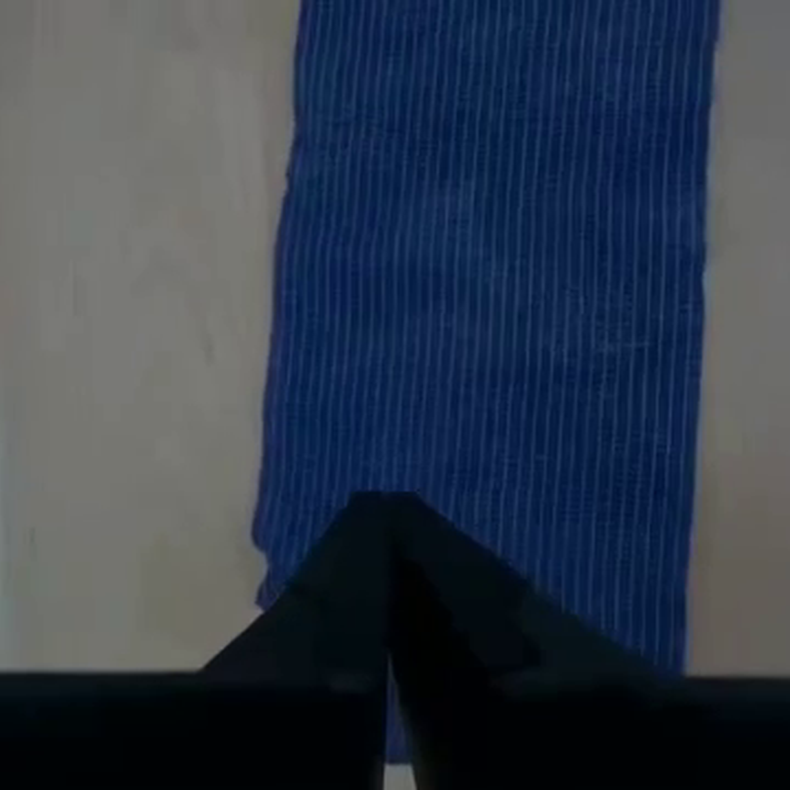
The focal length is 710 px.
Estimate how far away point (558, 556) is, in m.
0.16
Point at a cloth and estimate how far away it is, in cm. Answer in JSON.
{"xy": [483, 360], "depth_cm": 17.0}
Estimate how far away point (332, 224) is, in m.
0.18
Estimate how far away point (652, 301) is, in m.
0.16
